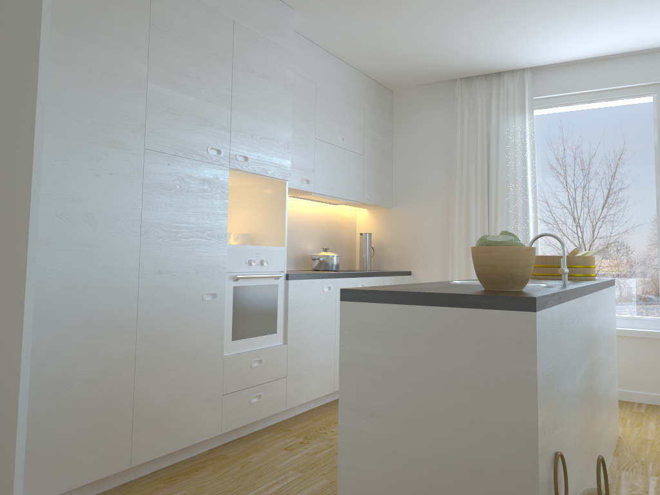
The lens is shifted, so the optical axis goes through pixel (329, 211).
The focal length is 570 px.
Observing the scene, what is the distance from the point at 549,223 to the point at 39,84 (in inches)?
174

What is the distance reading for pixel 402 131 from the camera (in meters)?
5.53

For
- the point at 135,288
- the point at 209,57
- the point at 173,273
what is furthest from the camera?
the point at 209,57

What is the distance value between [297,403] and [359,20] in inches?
103

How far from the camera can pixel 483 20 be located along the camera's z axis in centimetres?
393

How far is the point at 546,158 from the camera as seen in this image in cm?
491

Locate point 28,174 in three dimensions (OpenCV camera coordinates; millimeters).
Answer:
(-641, -79, 1211)

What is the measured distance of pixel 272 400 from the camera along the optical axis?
3472 millimetres

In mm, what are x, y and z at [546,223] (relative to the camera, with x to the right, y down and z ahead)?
(1845, 106, 4868)

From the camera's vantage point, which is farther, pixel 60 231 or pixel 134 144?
pixel 134 144

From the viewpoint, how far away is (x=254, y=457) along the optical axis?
118 inches

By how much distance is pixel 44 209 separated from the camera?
2.25 m

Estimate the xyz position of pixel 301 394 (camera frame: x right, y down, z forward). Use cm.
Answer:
(-19, 120, 373)

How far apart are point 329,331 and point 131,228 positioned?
188 cm

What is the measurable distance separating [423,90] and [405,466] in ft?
14.1

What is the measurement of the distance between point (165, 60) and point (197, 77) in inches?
8.8

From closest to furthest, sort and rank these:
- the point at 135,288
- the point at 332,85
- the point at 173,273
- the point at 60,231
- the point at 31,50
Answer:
the point at 31,50, the point at 60,231, the point at 135,288, the point at 173,273, the point at 332,85

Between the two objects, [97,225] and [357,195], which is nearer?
[97,225]

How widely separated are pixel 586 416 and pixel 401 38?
9.70ft

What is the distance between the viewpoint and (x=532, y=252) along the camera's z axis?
182 centimetres

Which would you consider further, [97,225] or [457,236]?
[457,236]

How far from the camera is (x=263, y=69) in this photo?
3.49 m

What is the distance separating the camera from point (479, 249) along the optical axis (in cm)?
184
